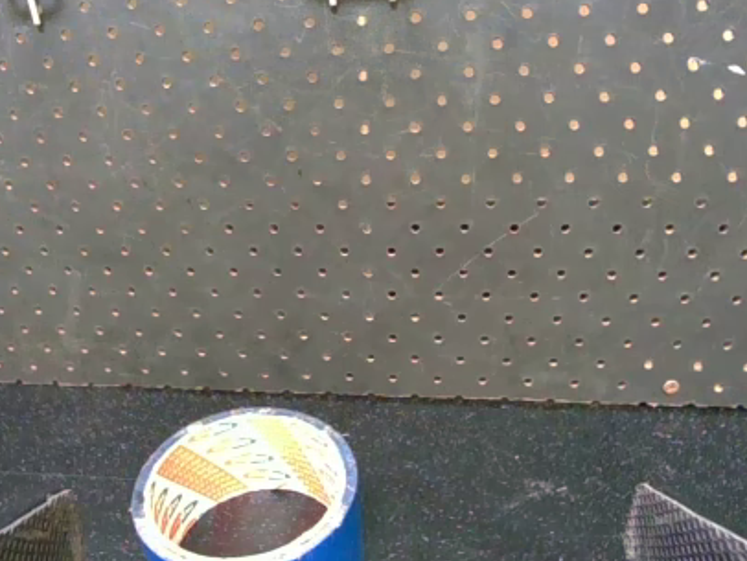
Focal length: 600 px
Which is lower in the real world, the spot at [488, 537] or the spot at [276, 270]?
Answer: The spot at [488, 537]
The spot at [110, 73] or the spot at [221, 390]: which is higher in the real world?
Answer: The spot at [110, 73]
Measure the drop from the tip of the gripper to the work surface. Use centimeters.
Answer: 15.5cm
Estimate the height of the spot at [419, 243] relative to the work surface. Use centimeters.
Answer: 9.6cm
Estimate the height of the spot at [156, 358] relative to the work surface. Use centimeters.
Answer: 2.0cm
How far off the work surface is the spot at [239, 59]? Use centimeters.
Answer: 19.1cm
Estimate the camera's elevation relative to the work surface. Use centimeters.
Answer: 23.2cm
